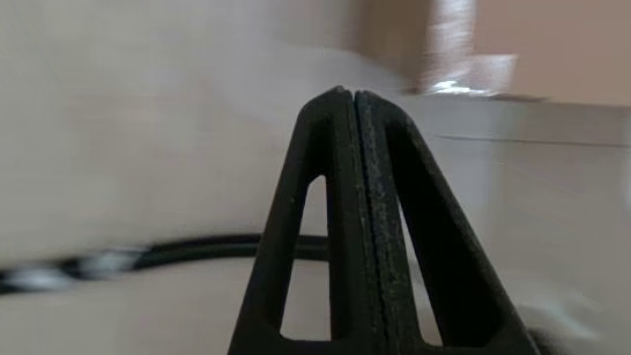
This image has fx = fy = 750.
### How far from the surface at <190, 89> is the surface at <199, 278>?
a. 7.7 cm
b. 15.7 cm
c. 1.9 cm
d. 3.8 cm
b.

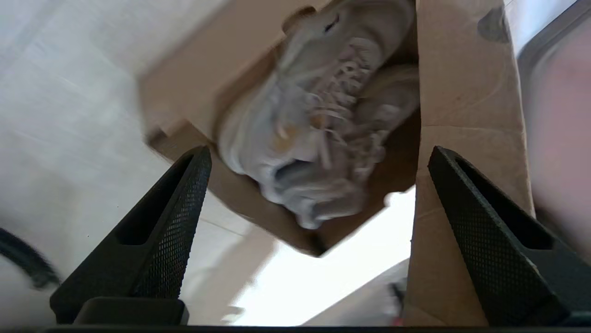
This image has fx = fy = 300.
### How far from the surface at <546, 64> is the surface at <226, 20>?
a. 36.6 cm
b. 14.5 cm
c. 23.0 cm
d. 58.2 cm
d.

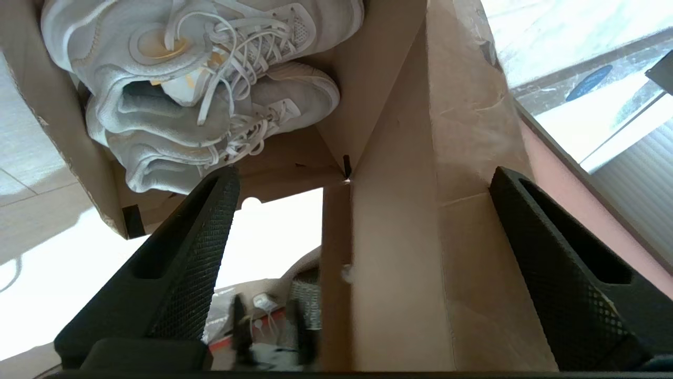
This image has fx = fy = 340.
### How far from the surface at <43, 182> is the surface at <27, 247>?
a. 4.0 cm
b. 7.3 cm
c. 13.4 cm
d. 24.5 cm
c.

